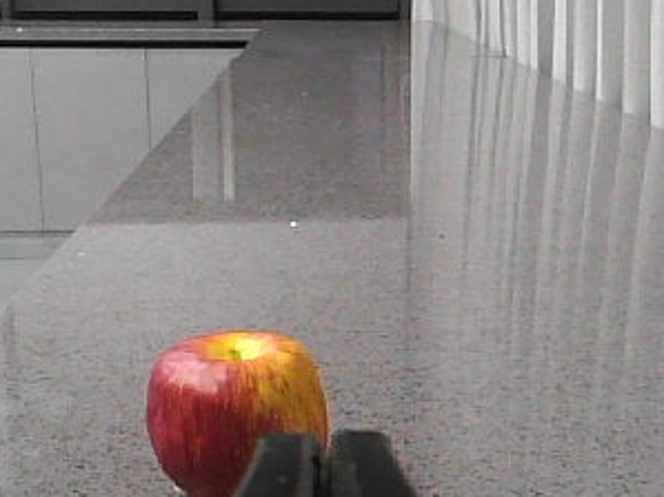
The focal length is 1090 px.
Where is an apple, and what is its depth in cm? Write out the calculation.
Location: (225, 389)
Edges: (157, 452), (310, 357)
Apparent span = √((310 − 157)² + (452 − 357)²) = 180 px
Real span ≈ 7.0 cm
Depth = focal length × real span / apparent span = 1090 × 7.0 / 180 = 42.4 cm
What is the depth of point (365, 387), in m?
0.572
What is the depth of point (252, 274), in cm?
78.4
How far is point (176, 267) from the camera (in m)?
0.804
